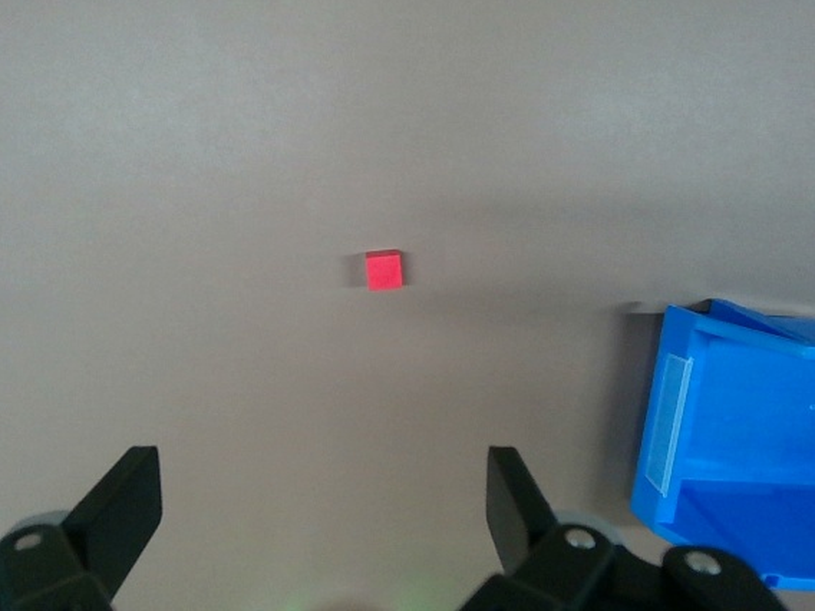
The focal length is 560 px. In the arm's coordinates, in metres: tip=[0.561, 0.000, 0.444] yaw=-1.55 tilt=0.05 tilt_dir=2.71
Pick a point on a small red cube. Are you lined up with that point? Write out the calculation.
Small red cube: pixel (382, 263)
Spot straight below the gripper: (360, 275)
Error right in the picture ≈ 0.023 m
Error up in the picture ≈ 0.016 m
Picture right, in the arm's axes = (cos(yaw), sin(yaw)) = (cos(-1.55), sin(-1.55)) = (0.021, -1.000)
Picture up, in the arm's axes = (-sin(yaw), cos(yaw)) = (1.000, 0.021)
Move = error right × picture right + error up × picture up = 0.023 × (0.021, -1.000) + 0.016 × (1.000, 0.021) = (0.016, -0.023) m
Goal = tip + move = (0.561, 0.000) + (0.016, -0.023) = (0.577, -0.023) m
Length of the move = √(0.016² + (-0.023)²) = 0.028 m
Lined up (within 0.02 m)? 0.028 ≥ 0.02, so no
